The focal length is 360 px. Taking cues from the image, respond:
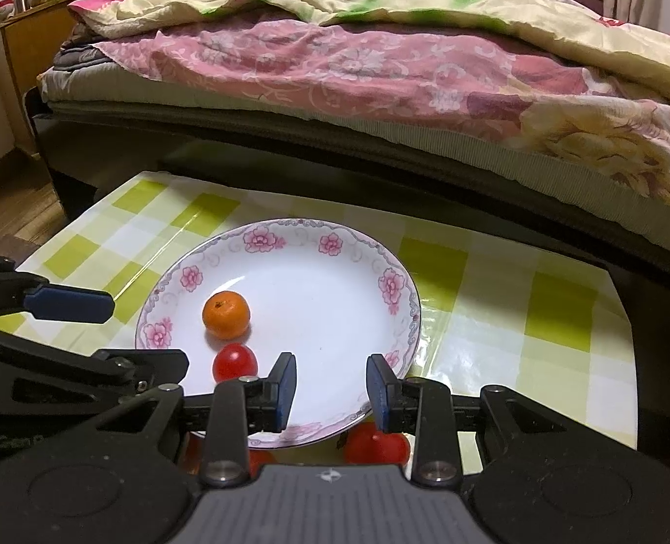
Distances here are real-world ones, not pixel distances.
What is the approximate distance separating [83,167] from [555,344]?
2.556 feet

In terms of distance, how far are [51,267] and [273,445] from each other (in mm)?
314

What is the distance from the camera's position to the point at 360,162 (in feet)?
0.99

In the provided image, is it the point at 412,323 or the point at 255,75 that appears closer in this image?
the point at 412,323

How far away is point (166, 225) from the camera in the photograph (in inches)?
13.32

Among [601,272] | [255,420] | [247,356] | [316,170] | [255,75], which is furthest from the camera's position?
[316,170]

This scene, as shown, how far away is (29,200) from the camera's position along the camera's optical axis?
90.6 cm

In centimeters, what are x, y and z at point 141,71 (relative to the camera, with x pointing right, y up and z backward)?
(-23.0, 24.1, -34.2)

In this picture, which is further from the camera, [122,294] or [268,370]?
[122,294]

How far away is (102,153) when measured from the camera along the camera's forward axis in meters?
0.50

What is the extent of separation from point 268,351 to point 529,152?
8.58 inches

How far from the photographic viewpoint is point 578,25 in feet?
0.69

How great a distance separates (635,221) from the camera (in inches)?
7.69

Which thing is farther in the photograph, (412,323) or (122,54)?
(122,54)

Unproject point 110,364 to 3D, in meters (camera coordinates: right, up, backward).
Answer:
(-0.077, -0.031, -0.105)

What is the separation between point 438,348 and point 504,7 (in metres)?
0.29

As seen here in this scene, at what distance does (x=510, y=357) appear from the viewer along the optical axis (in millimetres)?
220

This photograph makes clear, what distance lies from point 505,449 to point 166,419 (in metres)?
0.07

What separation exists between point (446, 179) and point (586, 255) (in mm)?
127

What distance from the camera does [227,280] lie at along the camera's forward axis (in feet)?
0.88

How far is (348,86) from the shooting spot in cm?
23.6

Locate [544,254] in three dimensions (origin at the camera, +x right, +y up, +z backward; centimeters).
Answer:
(15.9, 1.4, -24.4)

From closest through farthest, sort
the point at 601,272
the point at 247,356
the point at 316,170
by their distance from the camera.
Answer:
the point at 247,356
the point at 601,272
the point at 316,170
